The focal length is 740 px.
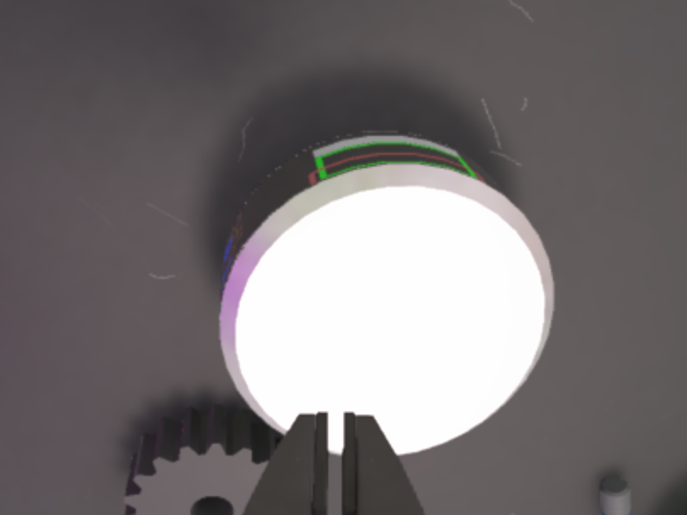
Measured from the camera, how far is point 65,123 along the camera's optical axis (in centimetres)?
18.6

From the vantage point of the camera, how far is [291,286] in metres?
0.174

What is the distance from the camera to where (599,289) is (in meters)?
0.227

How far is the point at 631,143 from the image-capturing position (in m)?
0.208

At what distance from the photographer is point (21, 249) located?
0.652 feet

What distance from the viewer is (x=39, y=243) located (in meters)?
0.199

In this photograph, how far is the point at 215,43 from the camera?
0.600 feet

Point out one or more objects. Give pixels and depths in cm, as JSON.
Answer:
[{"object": "gear", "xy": [191, 475], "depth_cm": 21.4}, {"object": "can", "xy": [383, 291], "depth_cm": 17.8}]

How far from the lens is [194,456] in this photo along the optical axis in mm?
212

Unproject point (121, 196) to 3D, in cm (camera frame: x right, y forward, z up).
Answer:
(-5.9, 19.6, 1.6)
